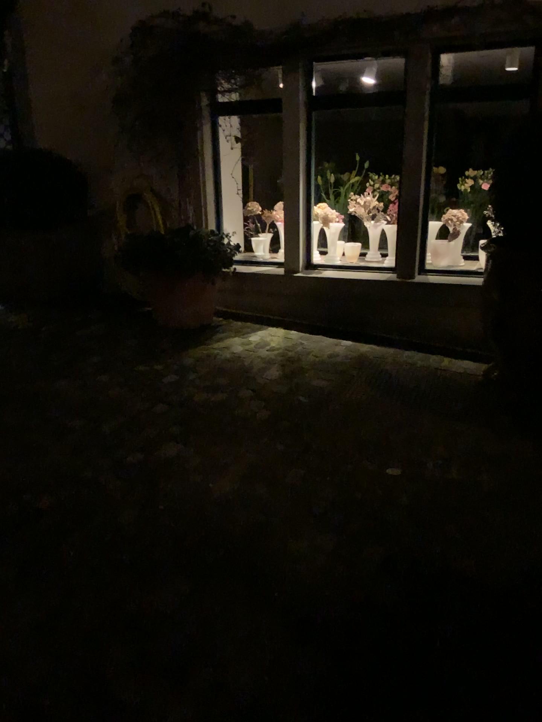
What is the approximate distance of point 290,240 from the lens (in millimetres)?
4320

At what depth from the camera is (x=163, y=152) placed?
14.0 ft

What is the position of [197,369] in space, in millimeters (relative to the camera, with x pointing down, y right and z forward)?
(95, -420, 3488)

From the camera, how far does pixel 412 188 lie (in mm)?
3879

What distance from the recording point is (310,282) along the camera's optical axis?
430cm

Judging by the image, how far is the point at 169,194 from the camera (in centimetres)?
453

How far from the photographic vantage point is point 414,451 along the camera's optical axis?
2666 mm

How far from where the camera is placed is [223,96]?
3.89m

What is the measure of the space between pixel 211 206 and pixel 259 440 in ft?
7.72

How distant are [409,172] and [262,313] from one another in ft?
4.63

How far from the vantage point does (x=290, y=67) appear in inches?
154

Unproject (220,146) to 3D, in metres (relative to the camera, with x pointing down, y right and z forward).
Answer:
(-1.37, -0.33, 3.97)

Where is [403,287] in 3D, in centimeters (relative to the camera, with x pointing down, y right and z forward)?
(-44, 90, 405)

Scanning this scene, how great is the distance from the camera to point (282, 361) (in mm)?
3656
